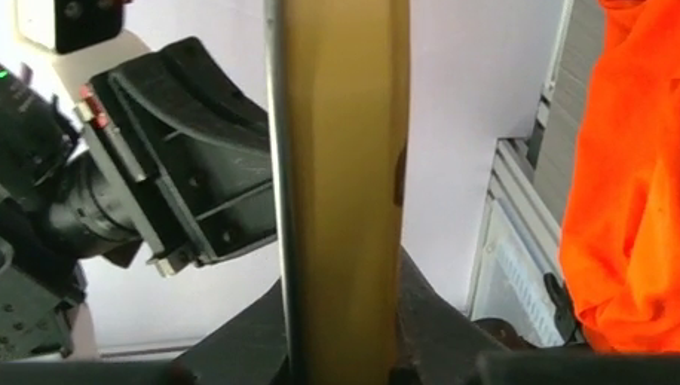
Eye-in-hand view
The distance from the camera to pixel <591, 213> is 48.0cm.
The distance from the camera to pixel <128, 61> is 28.5cm.
The distance from the camera to pixel <536, 119> is 73.5cm.
The distance from the camera to pixel <337, 138> is 6.6cm.
The distance from the camera to pixel <547, 136> is 63.3cm.
The distance from the camera to pixel <165, 24> is 60.8cm.
